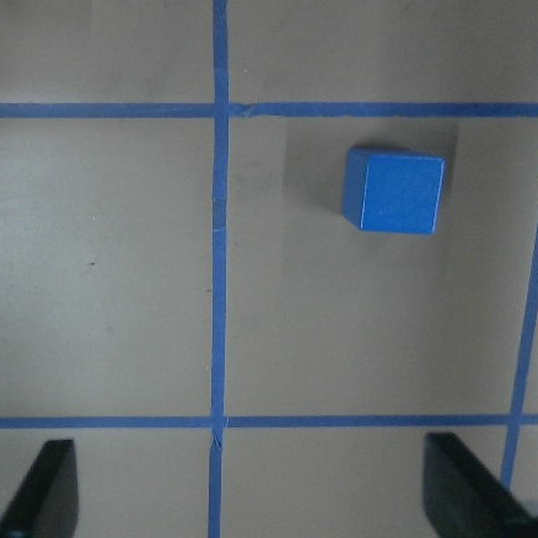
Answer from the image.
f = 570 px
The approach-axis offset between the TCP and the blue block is 21.1 centimetres.
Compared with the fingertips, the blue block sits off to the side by 10.7 centimetres to the right.
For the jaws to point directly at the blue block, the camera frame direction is up.
